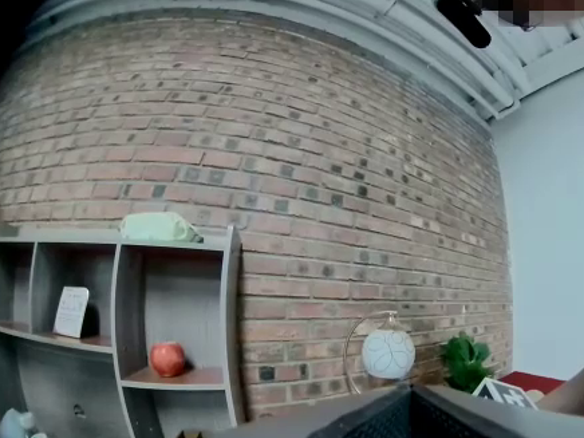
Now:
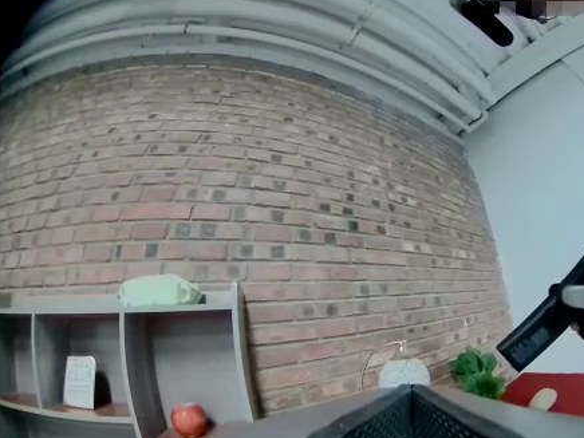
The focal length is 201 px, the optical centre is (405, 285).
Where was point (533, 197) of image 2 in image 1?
[554, 195]
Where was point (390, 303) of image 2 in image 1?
[389, 275]
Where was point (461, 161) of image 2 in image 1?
[486, 147]
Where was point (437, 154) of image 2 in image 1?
[461, 136]
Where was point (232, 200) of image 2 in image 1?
[244, 150]
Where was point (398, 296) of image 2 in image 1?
[398, 269]
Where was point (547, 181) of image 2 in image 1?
[570, 180]
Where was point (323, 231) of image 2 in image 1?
[331, 191]
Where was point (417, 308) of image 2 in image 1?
[416, 285]
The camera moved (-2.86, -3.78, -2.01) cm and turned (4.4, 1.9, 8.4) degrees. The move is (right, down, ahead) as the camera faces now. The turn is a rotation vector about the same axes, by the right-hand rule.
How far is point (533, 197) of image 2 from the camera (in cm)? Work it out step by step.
In image 1: (554, 195)
Lens distortion: too large to triangulate
Estimated depth ≈ 114.6 cm
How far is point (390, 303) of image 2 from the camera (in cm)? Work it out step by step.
In image 1: (389, 275)
Lens distortion: small
Corrected for the turn = (389, 275) rotated by (-4.4, -1.9, -8.4) degrees = (382, 293)
Disparity in y = 293 - 303 = -10 px
Pixels from centre = 293 - 285 = 8 px
Depth = (focal length · move down - pixels from centre · move ahead) / disparity = (201 · (-3.78) - 8 · (-2.01)) / (-10) = (-759.78 - (-16.08)) / (-10) = -743.7 / (-10) = 74.4 cm
